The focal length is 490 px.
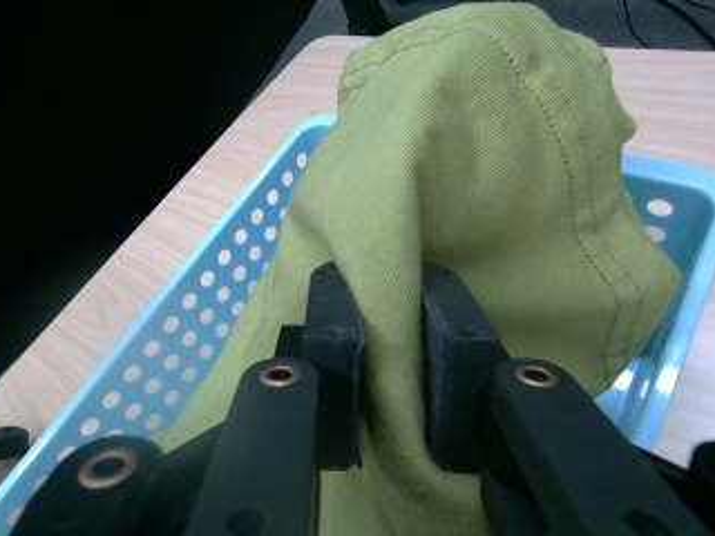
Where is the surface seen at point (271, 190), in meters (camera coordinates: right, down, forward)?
(-0.049, -0.044, 0.276)

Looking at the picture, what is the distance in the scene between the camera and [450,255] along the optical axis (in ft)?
0.357

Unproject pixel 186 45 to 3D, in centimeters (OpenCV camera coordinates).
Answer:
(-35.9, -46.7, 100.0)

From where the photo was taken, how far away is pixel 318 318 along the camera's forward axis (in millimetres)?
80

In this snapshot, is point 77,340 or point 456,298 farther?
point 77,340

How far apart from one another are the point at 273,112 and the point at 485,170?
39.8cm

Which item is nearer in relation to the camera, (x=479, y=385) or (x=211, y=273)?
(x=479, y=385)

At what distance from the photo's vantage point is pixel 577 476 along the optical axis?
5.3cm

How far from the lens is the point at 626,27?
126.7 centimetres

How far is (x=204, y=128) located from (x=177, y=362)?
94.9 cm

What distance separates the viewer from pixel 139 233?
1.377 feet

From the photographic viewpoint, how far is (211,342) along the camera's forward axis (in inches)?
10.62

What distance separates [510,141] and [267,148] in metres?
0.359

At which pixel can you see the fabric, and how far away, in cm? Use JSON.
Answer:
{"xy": [396, 369], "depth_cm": 8.3}

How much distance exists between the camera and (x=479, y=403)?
77 mm

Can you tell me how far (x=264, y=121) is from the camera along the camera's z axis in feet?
1.492

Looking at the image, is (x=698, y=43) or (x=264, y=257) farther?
(x=698, y=43)
